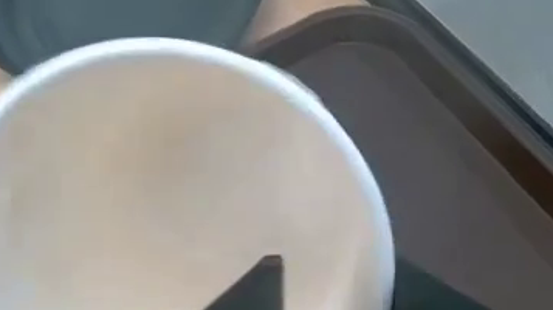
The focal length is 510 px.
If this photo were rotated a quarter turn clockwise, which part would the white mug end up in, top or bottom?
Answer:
top
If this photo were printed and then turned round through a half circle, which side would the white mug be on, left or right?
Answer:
right
